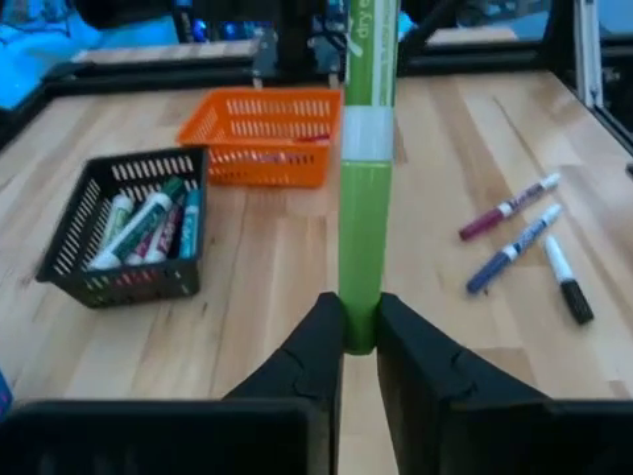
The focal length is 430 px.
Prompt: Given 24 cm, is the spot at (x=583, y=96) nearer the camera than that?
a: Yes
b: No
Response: b

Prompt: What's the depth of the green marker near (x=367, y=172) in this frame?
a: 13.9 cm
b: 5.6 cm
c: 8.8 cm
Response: c

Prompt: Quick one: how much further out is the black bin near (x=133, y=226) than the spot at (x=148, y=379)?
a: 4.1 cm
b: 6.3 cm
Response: b

